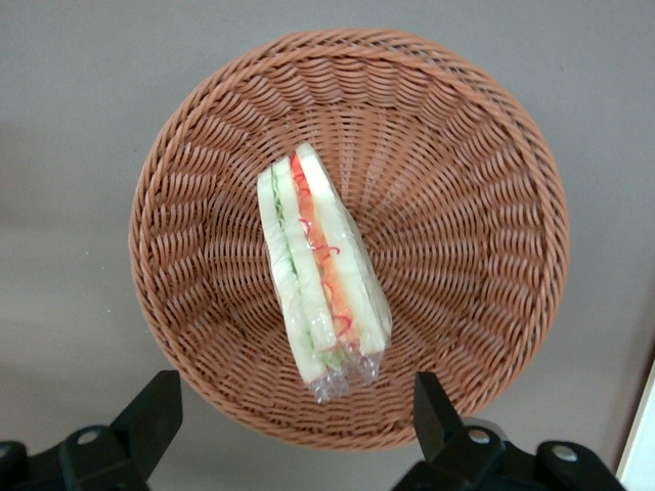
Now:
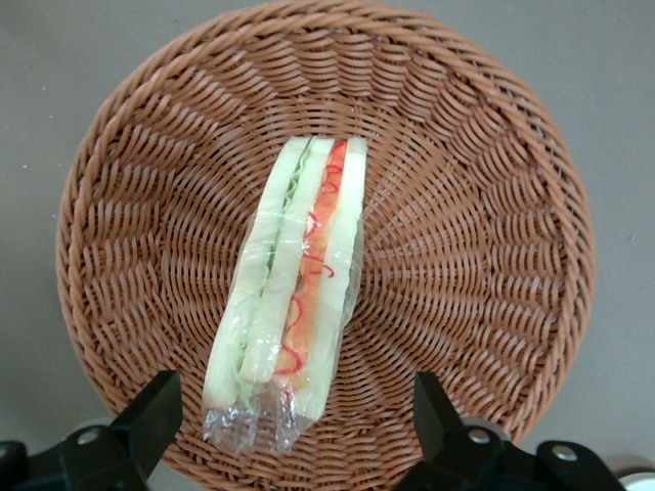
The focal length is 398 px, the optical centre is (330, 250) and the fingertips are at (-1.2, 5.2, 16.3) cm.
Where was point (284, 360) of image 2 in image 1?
[339, 325]
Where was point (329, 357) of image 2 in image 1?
[365, 305]
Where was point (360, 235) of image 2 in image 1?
[345, 212]
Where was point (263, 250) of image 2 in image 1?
[284, 264]
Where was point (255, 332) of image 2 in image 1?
[308, 319]
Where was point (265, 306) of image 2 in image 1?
[305, 298]
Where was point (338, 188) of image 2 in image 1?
[309, 189]
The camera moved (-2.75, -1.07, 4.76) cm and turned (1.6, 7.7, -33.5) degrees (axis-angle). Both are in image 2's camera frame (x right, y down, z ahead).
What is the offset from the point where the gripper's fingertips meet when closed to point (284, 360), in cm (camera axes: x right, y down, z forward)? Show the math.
Match in image 1: (339, 325)
Lens distortion: small
Corrected for the turn = (339, 325) rotated by (-1.6, -7.7, 33.5) degrees = (241, 314)
Disparity in y = 314 - 360 = -46 px
Pixels from centre = 314 - 250 = 64 px
Depth = (focal length * move down - pixels from centre * move ahead) / disparity = (398 * (-1.07) - 64 * 4.76) / (-46) = (-425.86 - 304.64) / (-46) = -730.5 / (-46) = 15.9 cm
Right of the camera = (x - centre x) * depth / focal length = (284 - 330) * 15.9 / 398 = -1.8 cm
Down from the camera = (y - centre y) * depth / focal length = (360 - 250) * 15.9 / 398 = 4.4 cm
From the fingertips = (right, down, depth) - fingertips = (-1.8, 4.4, 15.9) - (-1.2, 5.2, 16.3) = (-0.6, -0.8, -0.4) cm
If I closed now, would that point be between the fingertips? yes
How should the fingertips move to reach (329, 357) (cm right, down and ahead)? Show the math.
Match in image 1: (365, 305)
Lens distortion: small
Corrected for the turn = (365, 305) rotated by (-1.6, -7.7, 33.5) degrees = (275, 311)
Disparity in x = 275 - 329 = -54 px
Pixels from centre = 275 - 330 = -55 px
Depth = (focal length * move right - pixels from centre * move ahead) / disparity = (398 * (-2.75) - (-55) * 4.76) / (-54) = (-1094.5 - (-261.8)) / (-54) = -832.7 / (-54) = 15.4 cm
Right of the camera = (x - centre x) * depth / focal length = (329 - 330) * 15.4 / 398 = 0.0 cm
Down from the camera = (y - centre y) * depth / focal length = (357 - 250) * 15.4 / 398 = 4.1 cm
From the fingertips = (right, down, depth) - fingertips = (0.0, 4.1, 15.4) - (-1.2, 5.2, 16.3) = (1.2, -1.1, -0.9) cm
If I closed now, would that point be between the fingertips? maybe
